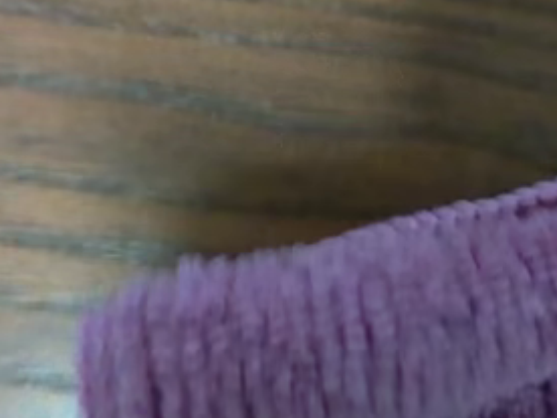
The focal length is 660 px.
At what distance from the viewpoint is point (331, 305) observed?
0.282 ft

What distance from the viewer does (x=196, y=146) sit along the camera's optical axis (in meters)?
0.098

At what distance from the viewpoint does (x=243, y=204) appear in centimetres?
9.7

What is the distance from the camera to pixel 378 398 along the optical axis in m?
0.084

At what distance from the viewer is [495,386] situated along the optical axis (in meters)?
0.084

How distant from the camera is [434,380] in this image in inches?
3.28

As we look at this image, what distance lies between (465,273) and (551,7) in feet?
0.137

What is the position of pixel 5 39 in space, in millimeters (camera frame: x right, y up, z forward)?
(-36, 23, 100)

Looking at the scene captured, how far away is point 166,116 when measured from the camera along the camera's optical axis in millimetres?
98

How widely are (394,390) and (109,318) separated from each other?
3.9 centimetres

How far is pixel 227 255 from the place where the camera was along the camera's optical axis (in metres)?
0.097

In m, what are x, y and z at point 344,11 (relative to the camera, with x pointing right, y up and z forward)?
(0.010, 0.028, 0.095)

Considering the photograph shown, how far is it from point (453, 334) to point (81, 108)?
0.060 m

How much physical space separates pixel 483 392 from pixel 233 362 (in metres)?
0.034

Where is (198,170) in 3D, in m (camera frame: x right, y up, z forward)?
(-0.011, 0.005, 0.098)

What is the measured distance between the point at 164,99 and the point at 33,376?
0.143 feet

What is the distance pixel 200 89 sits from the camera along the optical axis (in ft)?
0.320
